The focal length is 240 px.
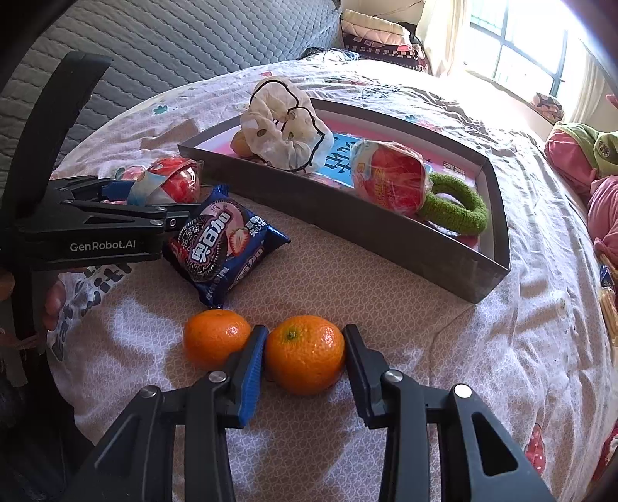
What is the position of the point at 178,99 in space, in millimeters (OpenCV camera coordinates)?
(-311, -415, 398)

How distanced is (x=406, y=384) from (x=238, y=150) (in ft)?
0.798

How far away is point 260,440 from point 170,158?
185 mm

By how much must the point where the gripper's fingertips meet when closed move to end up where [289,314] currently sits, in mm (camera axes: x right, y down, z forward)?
(-11, -12, 2)

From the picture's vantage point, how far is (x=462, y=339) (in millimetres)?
118

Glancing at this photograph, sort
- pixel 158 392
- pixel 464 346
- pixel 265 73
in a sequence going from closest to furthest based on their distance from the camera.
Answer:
pixel 158 392, pixel 464 346, pixel 265 73

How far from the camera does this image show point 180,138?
0.277m

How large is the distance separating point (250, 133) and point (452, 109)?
22.98 inches

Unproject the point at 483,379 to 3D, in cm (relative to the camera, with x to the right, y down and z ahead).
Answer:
(10.6, 6.5, 10.2)

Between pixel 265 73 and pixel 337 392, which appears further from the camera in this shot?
pixel 265 73

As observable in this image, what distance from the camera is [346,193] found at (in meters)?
0.136

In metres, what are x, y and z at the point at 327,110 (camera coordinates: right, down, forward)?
(0.031, -0.244, 0.301)

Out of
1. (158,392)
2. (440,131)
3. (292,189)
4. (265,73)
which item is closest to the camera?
(158,392)

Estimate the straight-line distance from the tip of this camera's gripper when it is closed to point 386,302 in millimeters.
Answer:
49

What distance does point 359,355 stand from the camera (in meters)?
0.087

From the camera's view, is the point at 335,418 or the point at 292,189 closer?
the point at 335,418

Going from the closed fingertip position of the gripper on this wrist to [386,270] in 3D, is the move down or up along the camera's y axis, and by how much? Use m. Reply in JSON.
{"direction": "up", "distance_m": 0.037}

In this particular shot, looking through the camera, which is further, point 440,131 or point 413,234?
point 440,131

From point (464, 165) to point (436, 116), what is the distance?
9.63 inches

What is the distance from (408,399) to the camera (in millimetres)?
60

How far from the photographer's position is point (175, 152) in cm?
25.9

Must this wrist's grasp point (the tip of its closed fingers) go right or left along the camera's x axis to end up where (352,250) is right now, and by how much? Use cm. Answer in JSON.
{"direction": "right", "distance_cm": 2.9}

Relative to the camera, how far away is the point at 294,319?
10.8 centimetres

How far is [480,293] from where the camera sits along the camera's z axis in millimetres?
126

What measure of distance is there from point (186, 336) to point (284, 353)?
0.051 metres

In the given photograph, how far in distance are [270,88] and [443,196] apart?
0.645ft

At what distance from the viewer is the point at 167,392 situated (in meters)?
0.065
